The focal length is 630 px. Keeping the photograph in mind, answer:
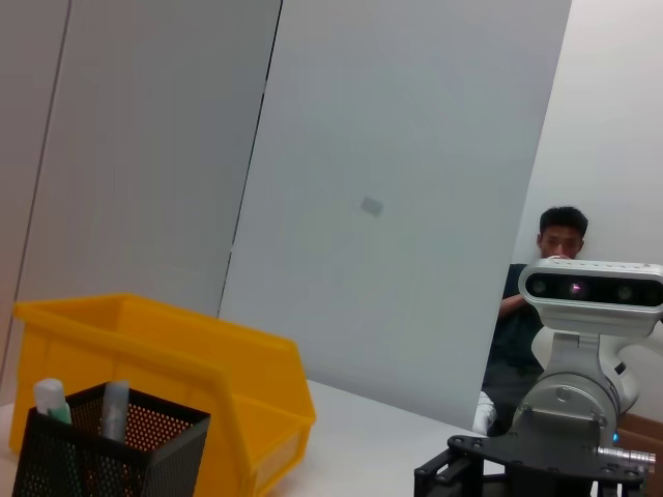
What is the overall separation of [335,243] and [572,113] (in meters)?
1.929

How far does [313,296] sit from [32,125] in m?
0.476

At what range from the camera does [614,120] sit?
8.064 feet

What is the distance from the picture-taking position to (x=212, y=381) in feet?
1.434

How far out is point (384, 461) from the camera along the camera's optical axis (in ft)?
2.154

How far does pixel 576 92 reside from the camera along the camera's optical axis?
98.28 inches

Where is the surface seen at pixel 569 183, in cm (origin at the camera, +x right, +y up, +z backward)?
(96.3, 26.8, -250.2)

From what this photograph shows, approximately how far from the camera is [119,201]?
2.238 ft

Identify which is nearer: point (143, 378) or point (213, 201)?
point (143, 378)

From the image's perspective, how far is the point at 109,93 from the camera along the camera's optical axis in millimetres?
631

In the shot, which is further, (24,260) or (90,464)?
(24,260)

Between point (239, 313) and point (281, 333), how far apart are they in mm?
72

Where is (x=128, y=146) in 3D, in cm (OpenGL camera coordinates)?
(-20.8, 11.3, -67.7)

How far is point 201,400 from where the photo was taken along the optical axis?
443 mm

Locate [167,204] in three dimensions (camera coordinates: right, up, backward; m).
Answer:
(-0.190, 0.057, -0.767)

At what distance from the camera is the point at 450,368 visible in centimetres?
88.0

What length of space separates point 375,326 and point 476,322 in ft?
0.458

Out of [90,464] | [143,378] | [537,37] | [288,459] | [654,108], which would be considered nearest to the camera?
[90,464]

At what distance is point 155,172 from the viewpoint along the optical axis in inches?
28.79

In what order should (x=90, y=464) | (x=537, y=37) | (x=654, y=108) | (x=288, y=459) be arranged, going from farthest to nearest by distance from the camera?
(x=654, y=108)
(x=537, y=37)
(x=288, y=459)
(x=90, y=464)

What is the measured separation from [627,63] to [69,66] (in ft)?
7.852

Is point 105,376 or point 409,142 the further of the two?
point 409,142

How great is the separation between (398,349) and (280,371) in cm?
36.8
